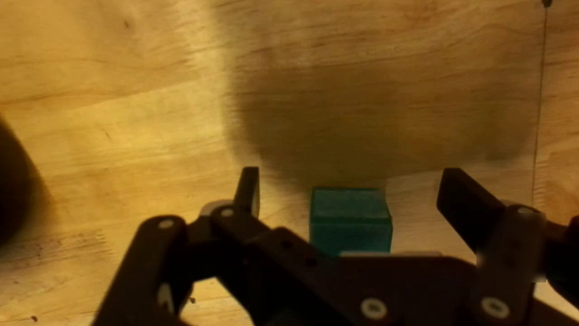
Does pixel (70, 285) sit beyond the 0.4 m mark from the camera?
No.
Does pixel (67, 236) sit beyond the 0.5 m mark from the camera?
No.
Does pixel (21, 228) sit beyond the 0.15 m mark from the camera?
Yes.
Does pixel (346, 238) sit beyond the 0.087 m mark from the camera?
Yes.
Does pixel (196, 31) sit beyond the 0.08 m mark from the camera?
Yes.
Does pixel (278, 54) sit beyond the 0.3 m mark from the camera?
No.
